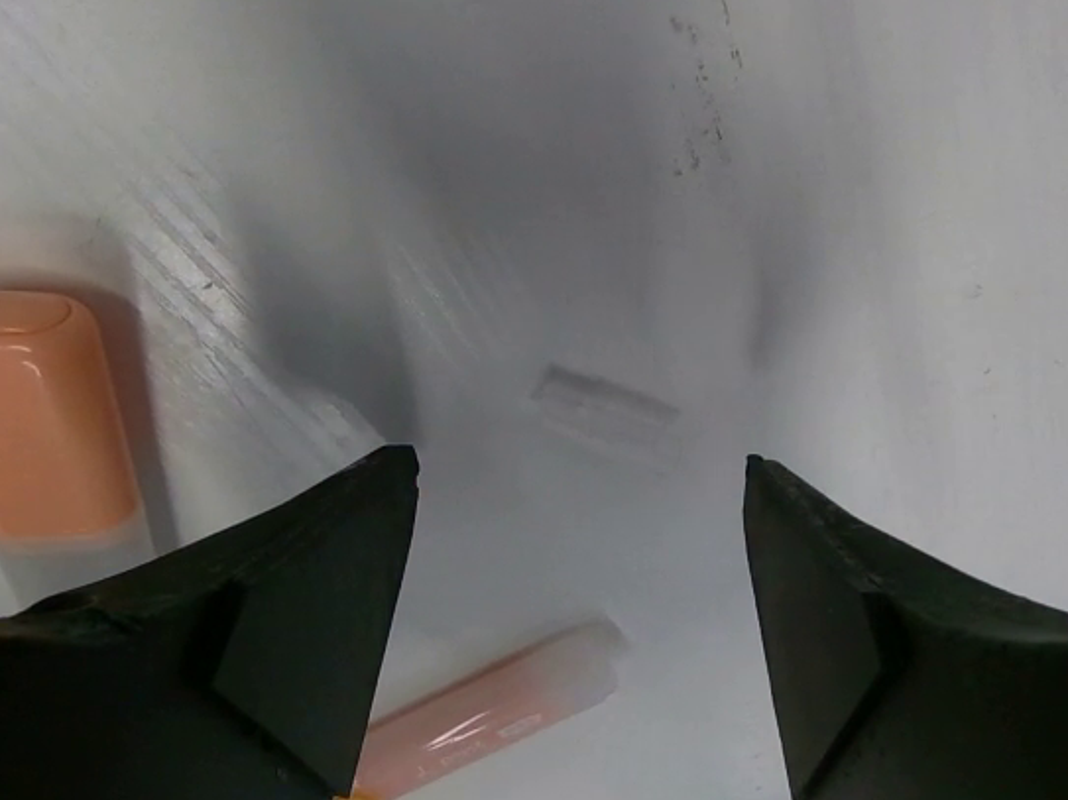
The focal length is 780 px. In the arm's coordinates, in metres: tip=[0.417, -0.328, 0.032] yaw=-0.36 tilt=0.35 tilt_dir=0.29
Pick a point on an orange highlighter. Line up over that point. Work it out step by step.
Orange highlighter: pixel (58, 488)
Where the gripper would land: (558, 423)
Error right in the picture: about -0.084 m
Error up in the picture: about 0.016 m (measured in the arm's xy plane; from this camera angle, the point appears below the landing spot)
Picture right, in the arm's axes = (cos(yaw), sin(yaw)) = (cos(-0.36), sin(-0.36)) = (0.936, -0.352)
Picture up, in the arm's axes = (-sin(yaw), cos(yaw)) = (0.352, 0.936)
Move = error right * picture right + error up * picture up = -0.084 * (0.936, -0.352) + 0.016 * (0.352, 0.936) = (-0.073, 0.045) m
Goal = tip + move = (0.417, -0.328) + (-0.073, 0.045) = (0.344, -0.283) m
Distance to move = sqrt((-0.073)^2 + 0.045^2) = 0.086 m
Already lined up (within 0.02 m)? 0.086 >= 0.02, so no
